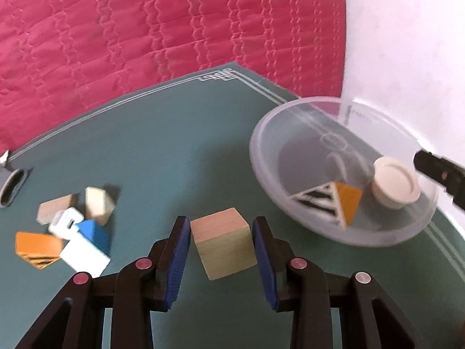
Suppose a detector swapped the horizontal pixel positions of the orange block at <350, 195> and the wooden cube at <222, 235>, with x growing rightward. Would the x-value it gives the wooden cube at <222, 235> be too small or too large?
Too large
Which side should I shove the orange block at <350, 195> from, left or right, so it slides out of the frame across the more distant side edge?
Right
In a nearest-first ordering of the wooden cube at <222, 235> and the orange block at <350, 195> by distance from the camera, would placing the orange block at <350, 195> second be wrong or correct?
Correct
